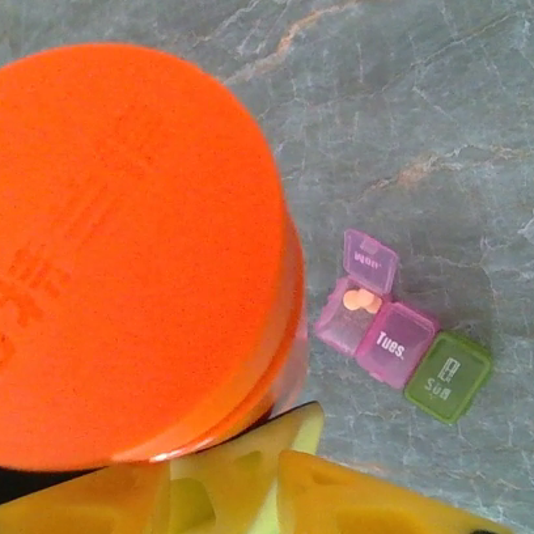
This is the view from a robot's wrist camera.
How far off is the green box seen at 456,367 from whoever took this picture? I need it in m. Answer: Roughly 0.245 meters from the viewpoint.
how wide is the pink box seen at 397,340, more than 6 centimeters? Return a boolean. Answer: False
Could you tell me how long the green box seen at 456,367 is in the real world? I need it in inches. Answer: 1.6 inches or so.
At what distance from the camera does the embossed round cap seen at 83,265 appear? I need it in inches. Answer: 2.1 inches from the camera.
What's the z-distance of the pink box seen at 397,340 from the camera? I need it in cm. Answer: I'd estimate 26.1 centimeters.
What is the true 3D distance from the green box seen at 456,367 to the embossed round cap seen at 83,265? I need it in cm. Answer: They're about 23.3 centimeters apart.
